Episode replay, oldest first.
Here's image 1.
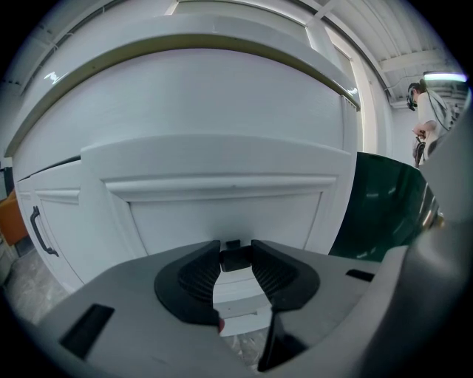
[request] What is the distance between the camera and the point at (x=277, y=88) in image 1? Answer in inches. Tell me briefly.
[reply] Looks like 3.1in.
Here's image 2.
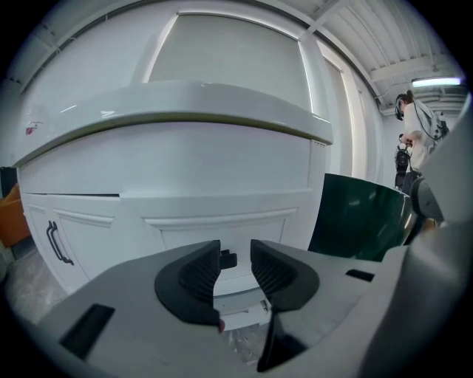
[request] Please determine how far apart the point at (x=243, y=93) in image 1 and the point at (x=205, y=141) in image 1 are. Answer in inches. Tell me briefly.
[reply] It comes to 2.1in.
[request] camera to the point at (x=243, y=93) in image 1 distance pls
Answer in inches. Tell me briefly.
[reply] Looks like 3.1in.
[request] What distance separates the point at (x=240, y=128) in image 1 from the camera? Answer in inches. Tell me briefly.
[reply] Close to 3.4in.
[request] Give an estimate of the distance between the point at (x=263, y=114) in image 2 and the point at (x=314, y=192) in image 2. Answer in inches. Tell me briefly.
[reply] I get 6.5in.
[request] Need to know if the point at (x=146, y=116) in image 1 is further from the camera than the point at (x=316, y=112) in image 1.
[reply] no
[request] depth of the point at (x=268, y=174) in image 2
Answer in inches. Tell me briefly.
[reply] Roughly 6.3in.
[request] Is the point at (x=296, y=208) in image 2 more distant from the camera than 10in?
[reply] no
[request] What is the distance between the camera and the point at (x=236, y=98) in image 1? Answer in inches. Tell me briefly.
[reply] Approximately 3.1in.
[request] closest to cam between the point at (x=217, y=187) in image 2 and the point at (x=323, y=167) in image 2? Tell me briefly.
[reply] The point at (x=217, y=187) in image 2 is the nearer one.
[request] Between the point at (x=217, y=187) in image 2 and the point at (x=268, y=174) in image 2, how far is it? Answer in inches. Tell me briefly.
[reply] Best guess: 2.9in.
